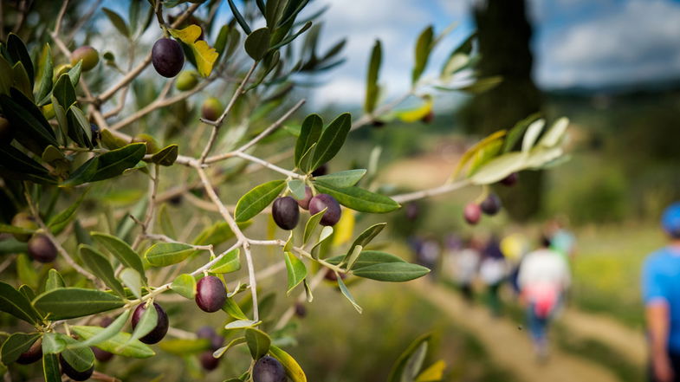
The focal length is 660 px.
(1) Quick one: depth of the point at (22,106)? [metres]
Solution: 0.330
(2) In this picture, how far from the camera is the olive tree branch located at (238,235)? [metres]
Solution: 0.327
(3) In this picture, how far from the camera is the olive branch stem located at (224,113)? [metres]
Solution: 0.348
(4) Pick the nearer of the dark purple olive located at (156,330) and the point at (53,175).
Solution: dark purple olive located at (156,330)
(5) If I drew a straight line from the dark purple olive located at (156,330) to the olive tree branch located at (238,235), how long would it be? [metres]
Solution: 0.060
